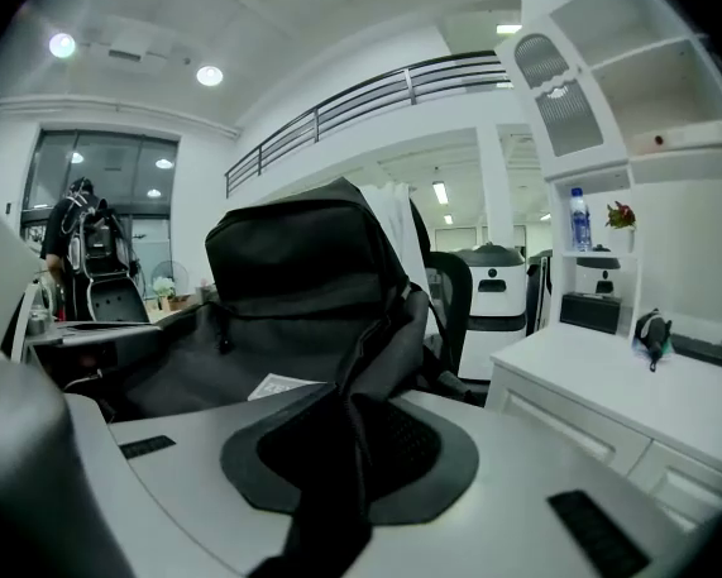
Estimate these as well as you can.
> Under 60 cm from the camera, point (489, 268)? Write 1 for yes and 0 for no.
0
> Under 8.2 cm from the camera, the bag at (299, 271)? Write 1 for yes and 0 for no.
0
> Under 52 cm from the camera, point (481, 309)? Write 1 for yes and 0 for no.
0
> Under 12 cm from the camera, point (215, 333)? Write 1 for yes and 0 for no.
0
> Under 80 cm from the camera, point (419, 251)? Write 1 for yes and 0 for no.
1
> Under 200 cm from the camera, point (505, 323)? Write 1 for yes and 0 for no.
1
